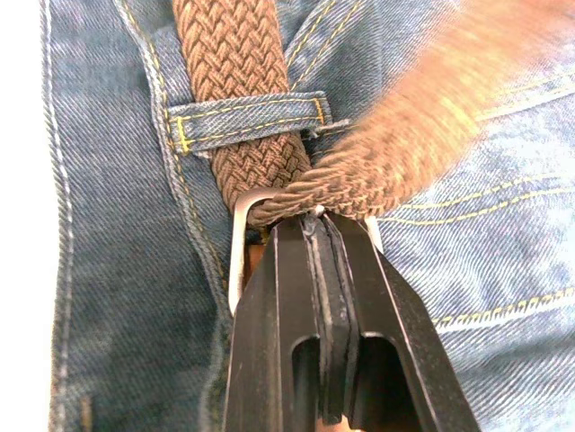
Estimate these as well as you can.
I need to know which of the spot at pixel x=109, y=90 and the rectangular silver buckle @ x=239, y=248 is farther from the camera. The spot at pixel x=109, y=90.
I need to know which of the spot at pixel x=126, y=73 and the spot at pixel x=172, y=376 is farther from the camera. The spot at pixel x=126, y=73.
please estimate depth for the dark-brown braided belt @ x=235, y=64 10.4 centimeters.
please estimate depth for the spot at pixel x=397, y=190 8.7 centimeters.
Range to the spot at pixel x=325, y=104? 11.2 centimeters.
the depth at the spot at pixel x=220, y=224? 9.9 centimeters.
Is the spot at pixel x=251, y=106 more distant from the camera than 20 centimeters? No.
Judging from the image, how far is the dark-brown braided belt @ x=235, y=64 from the rectangular silver buckle @ x=239, y=248? 5.5 centimeters.
